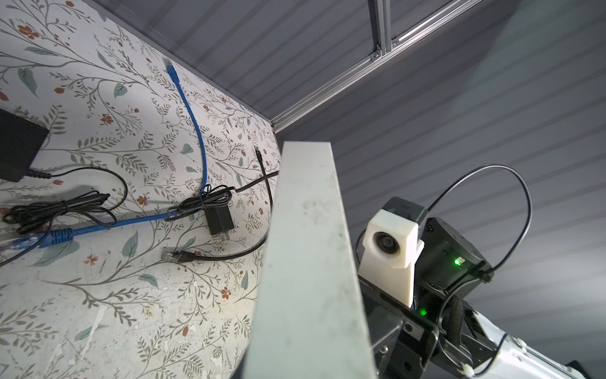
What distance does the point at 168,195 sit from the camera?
0.327 metres

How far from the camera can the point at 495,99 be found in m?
0.583

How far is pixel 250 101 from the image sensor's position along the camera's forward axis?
0.718 m

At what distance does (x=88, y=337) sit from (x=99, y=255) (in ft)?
0.237

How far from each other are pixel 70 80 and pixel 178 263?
258mm

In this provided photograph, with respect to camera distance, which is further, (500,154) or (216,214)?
(500,154)

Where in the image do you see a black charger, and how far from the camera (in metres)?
[218, 219], 0.364 metres

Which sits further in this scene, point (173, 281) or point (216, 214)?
point (216, 214)

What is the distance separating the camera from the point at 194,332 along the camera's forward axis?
285 mm

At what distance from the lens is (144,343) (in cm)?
23.4

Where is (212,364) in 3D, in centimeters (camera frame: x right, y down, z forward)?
(-12.3, 22.3, 29.0)

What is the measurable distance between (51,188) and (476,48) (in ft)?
3.058

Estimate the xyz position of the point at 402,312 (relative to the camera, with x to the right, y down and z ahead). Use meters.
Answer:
(0.086, 0.098, 0.182)

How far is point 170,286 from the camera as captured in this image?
0.919 ft

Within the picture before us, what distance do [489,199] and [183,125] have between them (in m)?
0.765

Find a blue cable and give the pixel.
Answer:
[199,136]

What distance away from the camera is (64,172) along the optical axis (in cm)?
23.0

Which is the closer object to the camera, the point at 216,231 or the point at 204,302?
the point at 204,302

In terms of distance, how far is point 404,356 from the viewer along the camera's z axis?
178 mm
